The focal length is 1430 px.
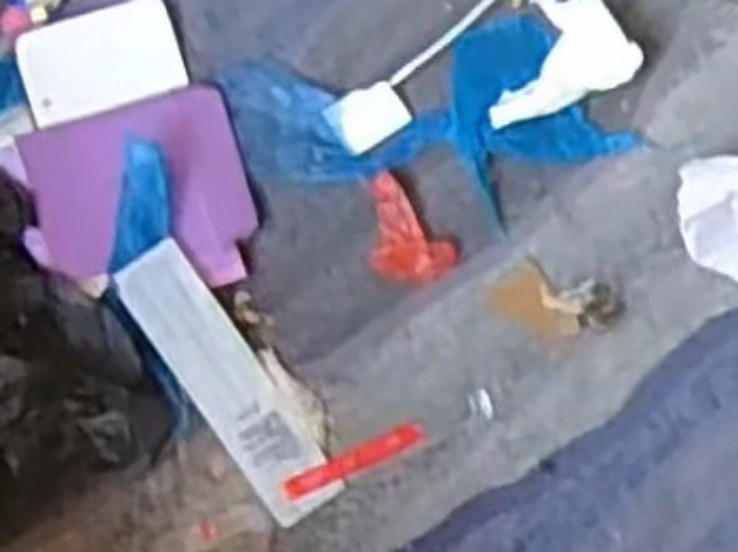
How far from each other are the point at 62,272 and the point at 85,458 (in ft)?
0.384

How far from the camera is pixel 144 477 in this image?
35.20 inches

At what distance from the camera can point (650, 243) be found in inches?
36.12

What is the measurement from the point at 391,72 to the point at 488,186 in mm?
97

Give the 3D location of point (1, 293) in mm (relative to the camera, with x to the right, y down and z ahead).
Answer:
(-228, 12, 893)

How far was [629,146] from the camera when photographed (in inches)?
36.33

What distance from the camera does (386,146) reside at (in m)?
0.929

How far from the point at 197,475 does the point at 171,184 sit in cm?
18.3

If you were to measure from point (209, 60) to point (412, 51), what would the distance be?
0.132 metres

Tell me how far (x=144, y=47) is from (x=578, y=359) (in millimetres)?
345

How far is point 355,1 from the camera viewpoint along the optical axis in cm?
93.4

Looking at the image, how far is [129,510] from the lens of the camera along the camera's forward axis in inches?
35.26

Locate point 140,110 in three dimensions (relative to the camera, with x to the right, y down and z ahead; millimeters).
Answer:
(-147, -106, 927)

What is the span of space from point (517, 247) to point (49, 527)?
13.59 inches

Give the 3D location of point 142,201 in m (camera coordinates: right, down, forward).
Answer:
(-0.140, -0.046, 0.893)

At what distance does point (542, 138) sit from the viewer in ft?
3.024

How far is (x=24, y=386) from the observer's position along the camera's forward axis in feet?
2.914

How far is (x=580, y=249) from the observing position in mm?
919
